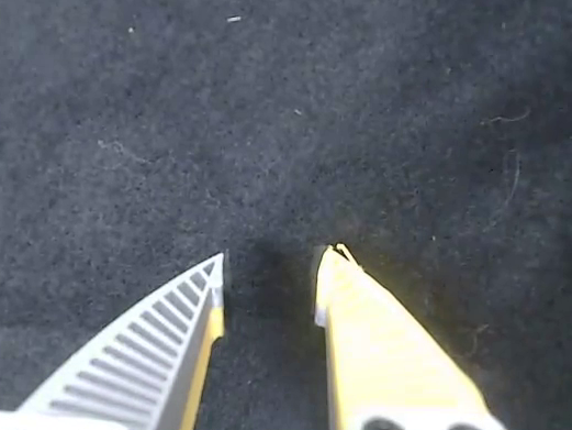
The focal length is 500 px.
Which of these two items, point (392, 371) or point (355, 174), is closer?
point (392, 371)

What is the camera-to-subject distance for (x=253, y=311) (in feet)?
0.433

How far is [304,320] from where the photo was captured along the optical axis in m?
0.132

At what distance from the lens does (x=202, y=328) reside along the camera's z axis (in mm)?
106

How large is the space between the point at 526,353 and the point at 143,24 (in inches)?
5.08

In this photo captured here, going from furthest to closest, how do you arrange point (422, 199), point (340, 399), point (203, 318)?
point (422, 199), point (203, 318), point (340, 399)

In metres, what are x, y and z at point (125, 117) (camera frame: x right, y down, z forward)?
(-0.041, -0.025, 0.125)

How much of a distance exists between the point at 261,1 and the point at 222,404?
104 mm

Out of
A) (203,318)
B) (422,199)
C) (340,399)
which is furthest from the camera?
(422,199)

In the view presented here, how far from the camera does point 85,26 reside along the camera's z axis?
12.3 cm

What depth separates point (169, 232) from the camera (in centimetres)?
12.9

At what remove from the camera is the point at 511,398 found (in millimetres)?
136

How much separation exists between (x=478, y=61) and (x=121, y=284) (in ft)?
0.349

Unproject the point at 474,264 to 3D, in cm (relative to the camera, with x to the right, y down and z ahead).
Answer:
(4.8, 1.2, 13.1)

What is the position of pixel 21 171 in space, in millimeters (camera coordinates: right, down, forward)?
(-70, -12, 128)

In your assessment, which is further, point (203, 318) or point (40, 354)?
point (40, 354)

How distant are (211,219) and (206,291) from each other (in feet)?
0.080

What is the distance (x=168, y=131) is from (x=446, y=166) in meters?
0.070

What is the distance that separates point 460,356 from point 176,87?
0.328ft

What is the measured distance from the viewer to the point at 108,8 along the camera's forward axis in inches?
4.80

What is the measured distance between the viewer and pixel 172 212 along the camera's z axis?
12.8 centimetres

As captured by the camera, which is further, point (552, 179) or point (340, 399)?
point (552, 179)

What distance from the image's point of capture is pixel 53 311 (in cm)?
13.3
